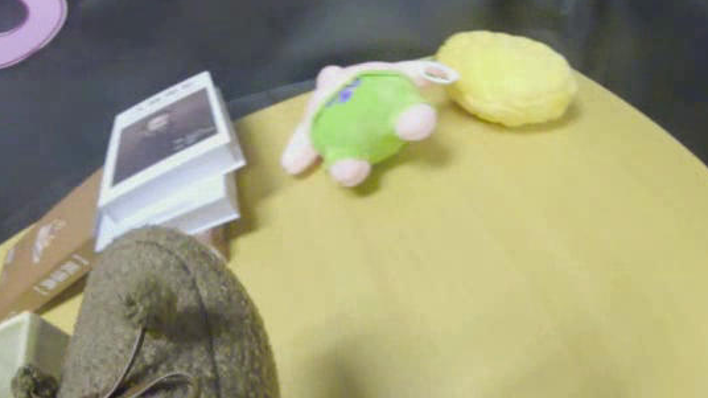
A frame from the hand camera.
Find the depth of point (404, 132).
A) 44.8 cm B) 206.9 cm C) 96.3 cm
=> A
Depth of point (469, 72) from the viewer?
A) 50.8 cm B) 29.0 cm
=> A
Along the viewing direction, how far away is point (97, 183)?
A) 52.6 cm B) 18.5 cm C) 88.7 cm D) 31.2 cm
=> A
Please report the distance between the lens and point (340, 368).
A) 33.3 cm B) 15.8 cm C) 70.4 cm
=> A
From where this photo was taken, how far away is point (374, 259)?
A) 76.2 cm B) 138.7 cm C) 41.9 cm D) 23.0 cm
=> C
Which is nearer to the camera, would you say: point (579, 218) or point (163, 132)?
A) point (579, 218) B) point (163, 132)
=> A
